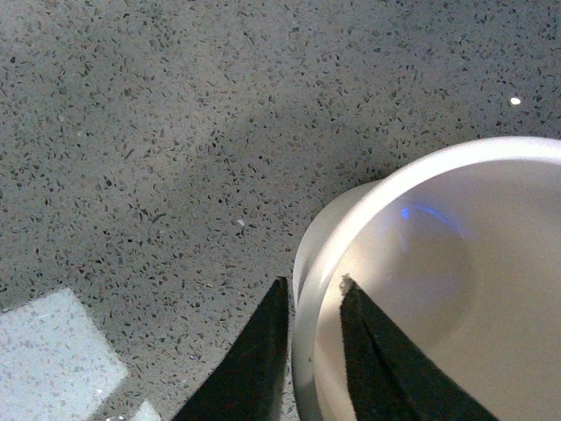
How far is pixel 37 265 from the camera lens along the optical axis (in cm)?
15.2

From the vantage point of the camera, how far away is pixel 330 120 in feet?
0.51

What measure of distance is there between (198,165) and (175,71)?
0.04 meters

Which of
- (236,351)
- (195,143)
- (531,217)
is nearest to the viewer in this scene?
(236,351)

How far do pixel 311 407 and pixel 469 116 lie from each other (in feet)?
0.46

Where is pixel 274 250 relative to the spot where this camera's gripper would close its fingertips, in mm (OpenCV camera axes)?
(-11, -6, 52)

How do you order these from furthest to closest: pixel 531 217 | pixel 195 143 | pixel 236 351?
pixel 195 143, pixel 531 217, pixel 236 351

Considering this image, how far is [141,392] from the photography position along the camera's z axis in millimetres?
154

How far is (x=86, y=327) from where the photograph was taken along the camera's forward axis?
0.503ft

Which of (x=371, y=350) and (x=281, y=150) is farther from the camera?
(x=281, y=150)

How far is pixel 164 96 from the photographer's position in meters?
0.15

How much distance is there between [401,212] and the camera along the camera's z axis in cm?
15.1

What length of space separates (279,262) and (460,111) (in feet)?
0.35

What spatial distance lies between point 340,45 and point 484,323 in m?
0.13

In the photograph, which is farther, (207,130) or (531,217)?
(207,130)

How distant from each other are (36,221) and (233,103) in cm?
10.1

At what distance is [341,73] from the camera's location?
0.15 meters

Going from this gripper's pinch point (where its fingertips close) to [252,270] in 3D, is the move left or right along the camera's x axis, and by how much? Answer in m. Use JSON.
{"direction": "left", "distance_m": 0.021}

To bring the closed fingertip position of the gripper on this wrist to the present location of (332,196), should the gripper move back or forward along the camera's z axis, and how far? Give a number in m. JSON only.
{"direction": "forward", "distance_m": 0.053}

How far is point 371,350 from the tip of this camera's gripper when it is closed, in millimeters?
31

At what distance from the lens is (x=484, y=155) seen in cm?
7.4

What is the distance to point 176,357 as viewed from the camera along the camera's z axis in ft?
0.50

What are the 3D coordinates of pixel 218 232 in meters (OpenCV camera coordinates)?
(-0.027, 0.007, 0.153)

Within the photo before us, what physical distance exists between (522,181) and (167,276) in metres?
0.13

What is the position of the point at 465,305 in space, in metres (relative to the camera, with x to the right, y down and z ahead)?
(0.081, 0.039, 0.151)

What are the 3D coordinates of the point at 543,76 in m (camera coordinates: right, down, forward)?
(0.119, -0.063, 0.157)
